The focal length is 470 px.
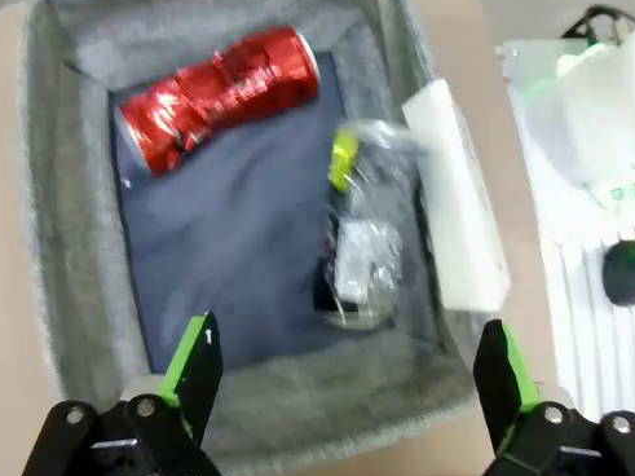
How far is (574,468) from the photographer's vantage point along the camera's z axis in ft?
0.297

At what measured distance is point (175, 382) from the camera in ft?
0.358

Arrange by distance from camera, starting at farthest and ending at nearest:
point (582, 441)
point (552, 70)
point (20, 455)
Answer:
point (552, 70) > point (20, 455) > point (582, 441)

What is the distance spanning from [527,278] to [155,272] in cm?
26.7

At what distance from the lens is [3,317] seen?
0.903 feet

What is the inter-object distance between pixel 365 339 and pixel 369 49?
0.632ft

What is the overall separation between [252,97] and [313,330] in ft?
0.521

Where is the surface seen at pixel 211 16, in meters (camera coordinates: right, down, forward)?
(-0.069, -0.145, 0.280)

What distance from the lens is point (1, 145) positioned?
0.300m

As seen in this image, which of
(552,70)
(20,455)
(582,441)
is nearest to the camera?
(582,441)

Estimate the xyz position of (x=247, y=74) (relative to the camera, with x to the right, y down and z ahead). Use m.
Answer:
(-0.045, -0.107, 0.292)

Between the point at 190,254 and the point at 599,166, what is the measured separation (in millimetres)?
338

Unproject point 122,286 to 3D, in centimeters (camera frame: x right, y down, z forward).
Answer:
(-12.7, 3.2, 28.9)

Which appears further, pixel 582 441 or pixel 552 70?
pixel 552 70

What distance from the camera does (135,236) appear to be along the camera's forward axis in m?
0.303

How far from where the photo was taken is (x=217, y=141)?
0.316m

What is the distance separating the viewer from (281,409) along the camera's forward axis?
0.277 m

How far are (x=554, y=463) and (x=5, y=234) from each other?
1.132 ft

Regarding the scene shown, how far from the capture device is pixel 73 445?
82 millimetres

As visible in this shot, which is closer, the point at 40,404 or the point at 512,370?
the point at 512,370

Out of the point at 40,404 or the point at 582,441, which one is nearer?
the point at 582,441

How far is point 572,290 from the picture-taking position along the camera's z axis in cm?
41.9

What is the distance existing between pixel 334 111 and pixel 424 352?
178mm
